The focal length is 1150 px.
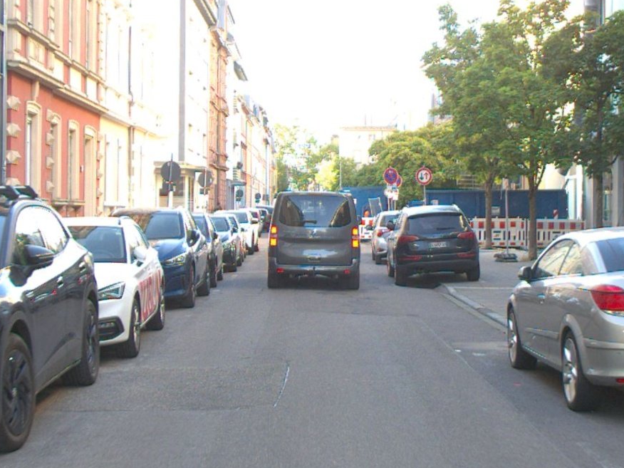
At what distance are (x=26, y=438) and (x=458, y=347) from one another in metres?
6.83

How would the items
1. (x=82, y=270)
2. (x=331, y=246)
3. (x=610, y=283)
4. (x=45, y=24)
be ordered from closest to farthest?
(x=610, y=283) → (x=82, y=270) → (x=331, y=246) → (x=45, y=24)

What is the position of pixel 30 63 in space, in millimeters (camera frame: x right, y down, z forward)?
(-6078, -3532, 24997)

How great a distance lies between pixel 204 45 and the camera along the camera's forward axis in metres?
71.0

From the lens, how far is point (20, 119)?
80.3ft

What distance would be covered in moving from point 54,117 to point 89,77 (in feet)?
18.5

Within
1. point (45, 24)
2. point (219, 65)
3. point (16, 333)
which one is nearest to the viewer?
point (16, 333)

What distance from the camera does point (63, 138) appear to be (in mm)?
29690

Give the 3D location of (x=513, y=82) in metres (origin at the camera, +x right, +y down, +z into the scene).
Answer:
(6.62, -4.74, 37.61)

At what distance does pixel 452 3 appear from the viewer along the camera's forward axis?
4124 centimetres

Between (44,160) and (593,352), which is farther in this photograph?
(44,160)

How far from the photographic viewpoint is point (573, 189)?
166 ft

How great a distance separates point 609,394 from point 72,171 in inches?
950

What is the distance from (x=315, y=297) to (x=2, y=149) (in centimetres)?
771

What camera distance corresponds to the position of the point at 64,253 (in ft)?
31.6

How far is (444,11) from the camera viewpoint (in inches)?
1621

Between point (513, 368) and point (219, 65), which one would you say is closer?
point (513, 368)

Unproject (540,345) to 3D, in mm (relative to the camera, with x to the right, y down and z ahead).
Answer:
(2435, 1131, 12227)

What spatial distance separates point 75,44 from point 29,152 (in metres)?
6.44

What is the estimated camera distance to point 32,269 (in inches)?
321

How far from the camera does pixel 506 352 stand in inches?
510

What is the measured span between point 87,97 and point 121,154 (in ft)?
22.8

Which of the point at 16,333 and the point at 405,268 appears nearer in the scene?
the point at 16,333
